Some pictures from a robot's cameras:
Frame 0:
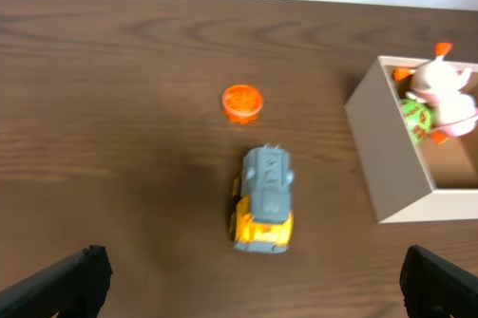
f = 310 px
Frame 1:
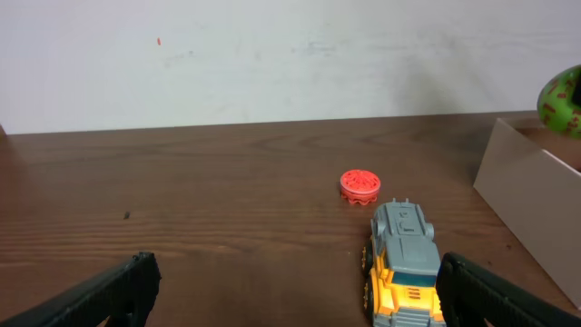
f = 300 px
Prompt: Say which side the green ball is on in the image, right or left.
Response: right

